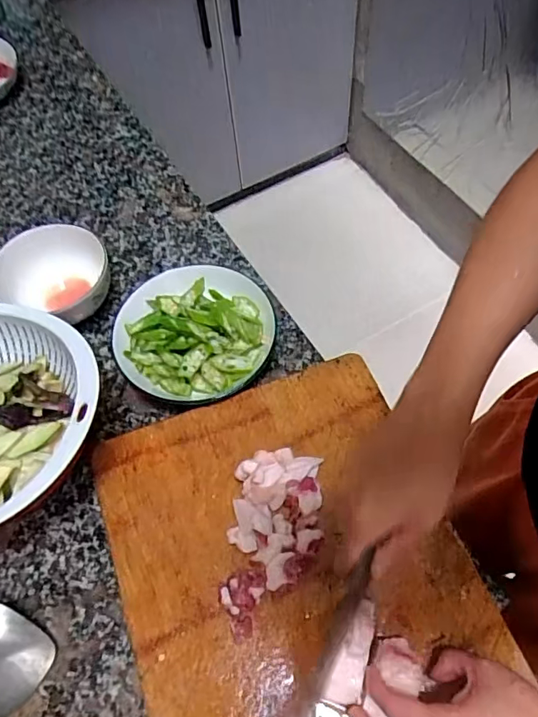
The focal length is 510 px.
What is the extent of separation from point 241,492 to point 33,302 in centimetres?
35.4

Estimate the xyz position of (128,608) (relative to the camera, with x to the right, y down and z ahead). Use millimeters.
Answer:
(-119, 216, 436)

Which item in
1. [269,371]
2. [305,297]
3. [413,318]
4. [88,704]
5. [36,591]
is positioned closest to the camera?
[88,704]

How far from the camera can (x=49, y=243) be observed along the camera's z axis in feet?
2.01

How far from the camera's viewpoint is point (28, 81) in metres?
0.86

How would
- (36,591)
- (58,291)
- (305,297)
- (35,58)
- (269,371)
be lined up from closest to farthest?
(36,591)
(269,371)
(58,291)
(35,58)
(305,297)

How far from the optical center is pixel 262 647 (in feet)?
1.35

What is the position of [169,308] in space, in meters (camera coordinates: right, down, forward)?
(-0.105, -0.051, 0.567)

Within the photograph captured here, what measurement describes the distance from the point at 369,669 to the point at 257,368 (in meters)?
0.30

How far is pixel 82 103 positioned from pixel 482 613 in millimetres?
856

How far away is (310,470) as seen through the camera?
18.68 inches

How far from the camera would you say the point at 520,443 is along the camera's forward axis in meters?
0.44

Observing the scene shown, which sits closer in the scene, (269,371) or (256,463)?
(256,463)

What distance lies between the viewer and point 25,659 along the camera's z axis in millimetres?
432

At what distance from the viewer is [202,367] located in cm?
53.9

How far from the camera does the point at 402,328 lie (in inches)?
54.32

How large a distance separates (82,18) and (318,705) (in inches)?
58.55

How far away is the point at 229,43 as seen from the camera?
4.628 feet

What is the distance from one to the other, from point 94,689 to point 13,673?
0.07 meters

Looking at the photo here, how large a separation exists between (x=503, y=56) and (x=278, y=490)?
1.09 m

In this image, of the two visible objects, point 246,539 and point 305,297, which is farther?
point 305,297

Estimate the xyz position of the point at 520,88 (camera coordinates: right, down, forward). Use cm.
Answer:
(53.7, -56.7, 109.0)
